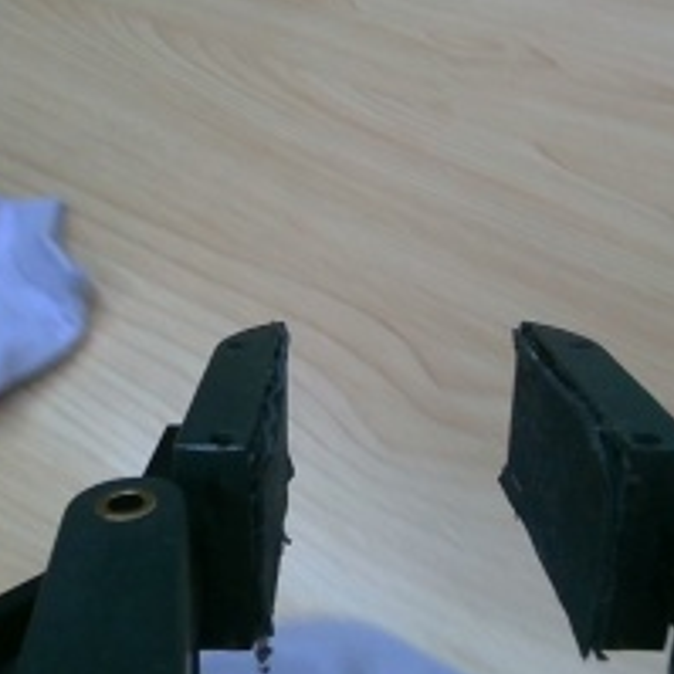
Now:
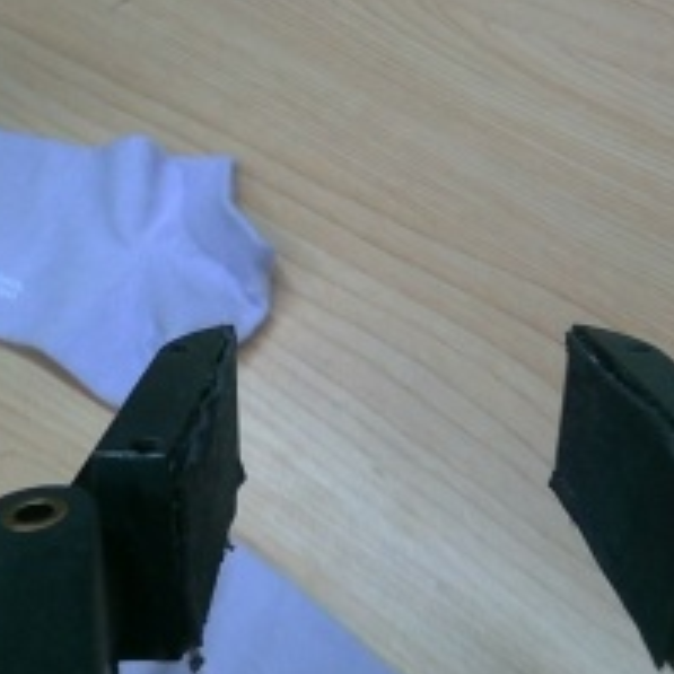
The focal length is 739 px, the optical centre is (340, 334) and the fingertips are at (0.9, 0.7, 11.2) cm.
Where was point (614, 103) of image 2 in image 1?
[394, 131]
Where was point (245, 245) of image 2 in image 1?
[61, 274]
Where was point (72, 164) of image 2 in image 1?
out of view
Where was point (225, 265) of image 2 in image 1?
[45, 292]
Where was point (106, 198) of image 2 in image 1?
out of view
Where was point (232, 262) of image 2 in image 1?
[52, 289]
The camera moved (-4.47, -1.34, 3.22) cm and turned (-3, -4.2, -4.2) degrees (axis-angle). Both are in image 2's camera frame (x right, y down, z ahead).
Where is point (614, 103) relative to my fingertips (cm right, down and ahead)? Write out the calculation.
Match in image 1: (394, 131)
Lens distortion: small
Corrected for the turn = (394, 131) rotated by (3, 4.2, 4.2) degrees = (467, 93)
Shift in x = 467 - 614 = -147 px
Pixels from centre = 467 - 340 = 127 px
Depth = (focal length * move right - pixels from centre * move ahead) / shift = (739 * (-4.47) - 127 * 3.22) / (-147) = (-3303.33 - 408.94) / (-147) = -3712.27 / (-147) = 25.3 cm
Right of the camera = (x - centre x) * depth / focal length = (614 - 340) * 25.3 / 739 = 9.4 cm
Down from the camera = (y - centre y) * depth / focal length = (103 - 334) * 25.3 / 739 = -7.9 cm
Offset = (right, down, depth) - fingertips = (9.4, -7.9, 25.3) - (0.9, 0.7, 11.2) = (8.5, -8.6, 14.1) cm
Would the fingertips close on that exact spot? no
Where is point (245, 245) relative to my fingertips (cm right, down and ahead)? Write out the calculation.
Match in image 1: (61, 274)
Lens distortion: small
Corrected for the turn = (61, 274) rotated by (3, 4.2, 4.2) degrees = (126, 219)
Shift in x = 126 - 245 = -119 px
Pixels from centre = 126 - 340 = -214 px
Depth = (focal length * move right - pixels from centre * move ahead) / shift = (739 * (-4.47) - (-214) * 3.22) / (-119) = (-3303.33 - (-689.08)) / (-119) = -2614.25 / (-119) = 22.0 cm
Right of the camera = (x - centre x) * depth / focal length = (245 - 340) * 22.0 / 739 = -2.8 cm
Down from the camera = (y - centre y) * depth / focal length = (245 - 334) * 22.0 / 739 = -2.6 cm
Offset = (right, down, depth) - fingertips = (-2.8, -2.6, 22.0) - (0.9, 0.7, 11.2) = (-3.7, -3.3, 10.8) cm
Would the fingertips close on that exact spot? no
